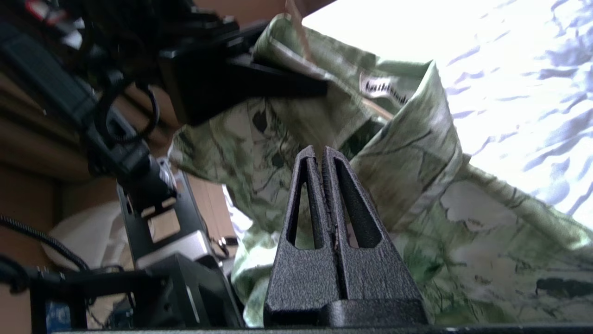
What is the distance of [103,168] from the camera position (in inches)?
20.80

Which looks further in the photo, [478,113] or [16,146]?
[16,146]

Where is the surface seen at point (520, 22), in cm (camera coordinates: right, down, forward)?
(44.3, -29.1, 58.9)

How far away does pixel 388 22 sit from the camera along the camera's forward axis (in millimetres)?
679

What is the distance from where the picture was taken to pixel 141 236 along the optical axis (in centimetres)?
63.5

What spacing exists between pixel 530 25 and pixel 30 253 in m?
2.002

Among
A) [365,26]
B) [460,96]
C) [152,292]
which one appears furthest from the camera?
[365,26]

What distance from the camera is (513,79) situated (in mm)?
544

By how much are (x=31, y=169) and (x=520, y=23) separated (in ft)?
6.927

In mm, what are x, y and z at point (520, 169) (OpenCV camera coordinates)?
(363, 1, 483)

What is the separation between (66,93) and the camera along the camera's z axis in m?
0.428

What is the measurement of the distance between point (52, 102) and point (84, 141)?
73 millimetres

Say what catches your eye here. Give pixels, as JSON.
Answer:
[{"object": "shirt", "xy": [417, 185]}]

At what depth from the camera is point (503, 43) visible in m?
0.580

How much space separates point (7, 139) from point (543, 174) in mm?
1923

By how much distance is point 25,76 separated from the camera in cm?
38.6

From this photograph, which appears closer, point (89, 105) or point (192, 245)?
point (89, 105)

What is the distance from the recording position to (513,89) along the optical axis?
1.761 feet
